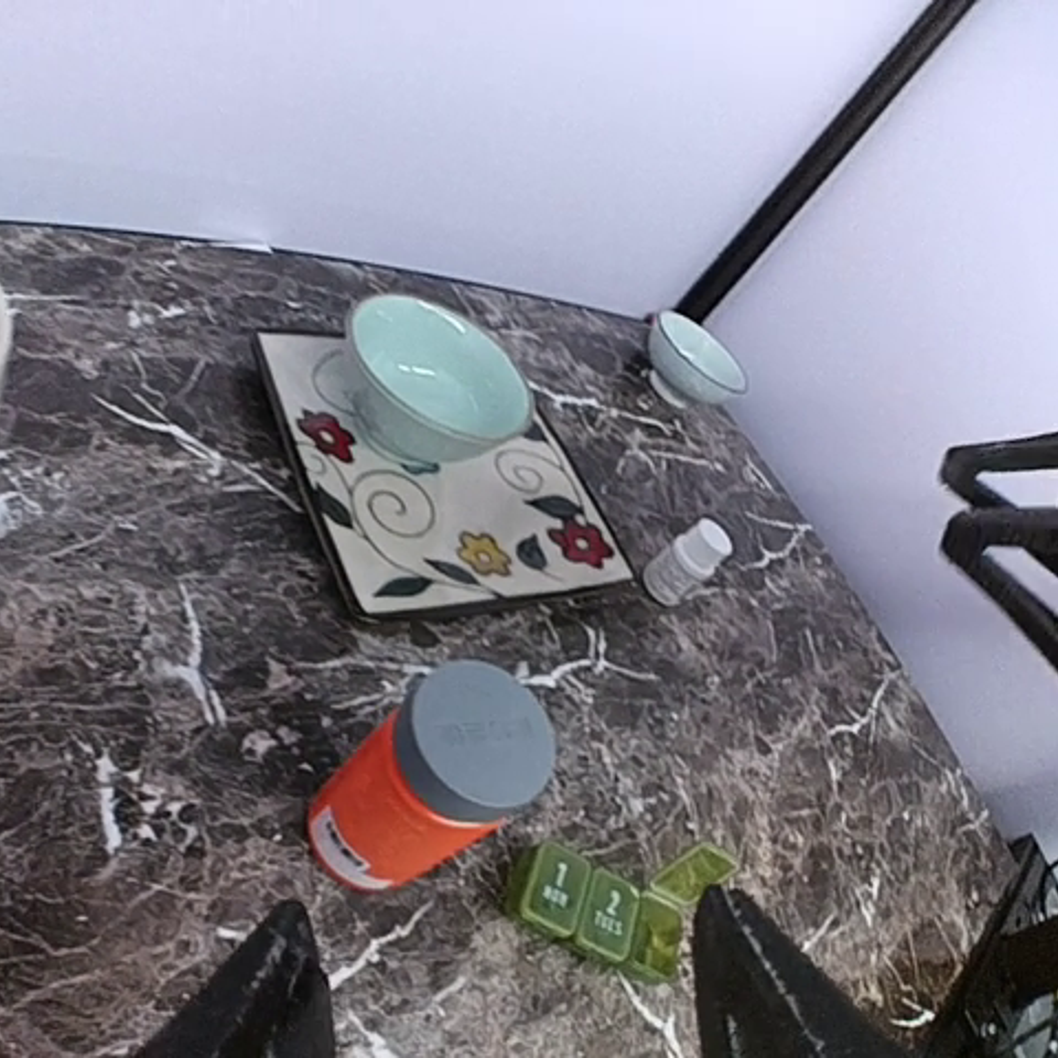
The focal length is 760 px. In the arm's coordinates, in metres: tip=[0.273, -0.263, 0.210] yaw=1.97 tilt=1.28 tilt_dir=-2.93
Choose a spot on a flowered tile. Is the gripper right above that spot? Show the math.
Flowered tile: pixel (503, 527)
Spot straight below the gripper: (215, 1042)
Offset right in the image ≈ 0.109 m
Offset up in the image ≈ 0.303 m
Image right, in the arm's axes = (cos(yaw), sin(yaw)) = (cos(1.97), sin(1.97)) = (-0.389, 0.921)
Image up, in the arm's axes = (-sin(yaw), cos(yaw)) = (-0.921, -0.389)
Move = offset right × image right + offset up × image up = 0.109 × (-0.389, 0.921) + 0.303 × (-0.921, -0.389) = (-0.321, -0.017) m
New position = tip + move = (0.273, -0.263) + (-0.321, -0.017) = (-0.048, -0.280) m
Length of the move = √((-0.321)² + (-0.017)²) = 0.321 m
Lined up (within 0.02 m)? 0.321 ≥ 0.02, so no
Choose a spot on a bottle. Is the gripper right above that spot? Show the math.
Bottle: pixel (688, 560)
Spot straight below the gripper: (215, 1042)
Offset right in the image ≈ 0.232 m
Offset up in the image ≈ 0.307 m
Image right, in the arm's axes = (cos(yaw), sin(yaw)) = (cos(1.97), sin(1.97)) = (-0.389, 0.921)
Image up, in the arm's axes = (-sin(yaw), cos(yaw)) = (-0.921, -0.389)
Move = offset right × image right + offset up × image up = 0.232 × (-0.389, 0.921) + 0.307 × (-0.921, -0.389) = (-0.373, 0.094) m
New position = tip + move = (0.273, -0.263) + (-0.373, 0.094) = (-0.100, -0.169) m
Length of the move = √((-0.373)² + 0.094²) = 0.385 m
Lined up (within 0.02 m)? 0.385 ≥ 0.02, so no
